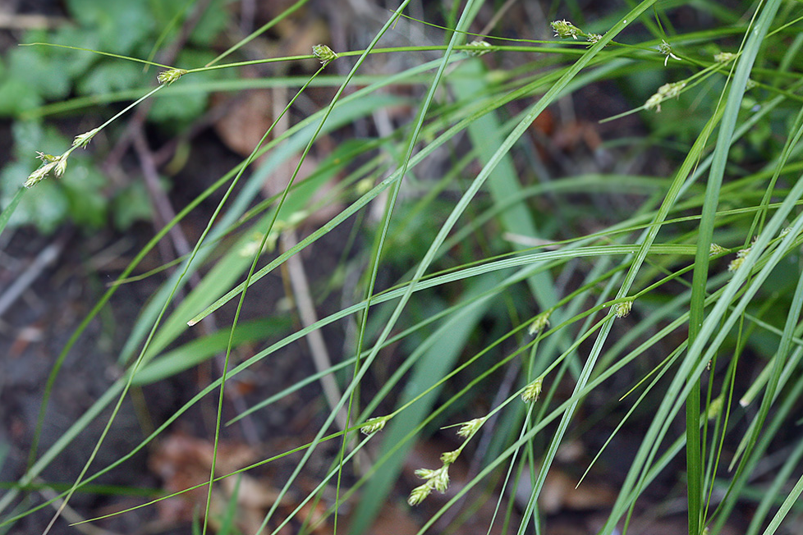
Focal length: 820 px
The camera sees the dry brown leaf @ 573,494 at a depth of 33.3 cm.
